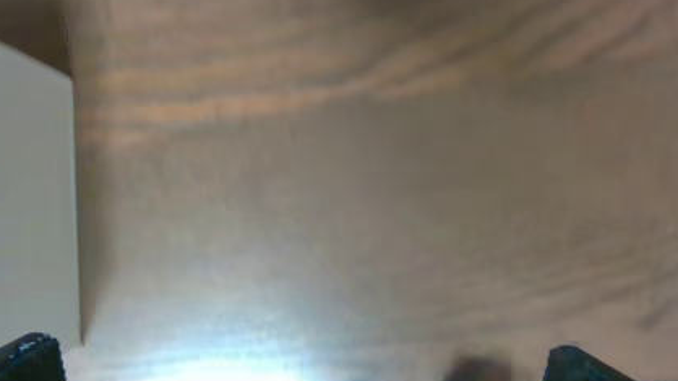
* **the surface at (253, 213) depth estimate (centimeters):** 34.9
* **the surface at (372, 367) depth estimate (centimeters):** 34.9
* **the surface at (143, 255) depth estimate (centimeters):** 34.6
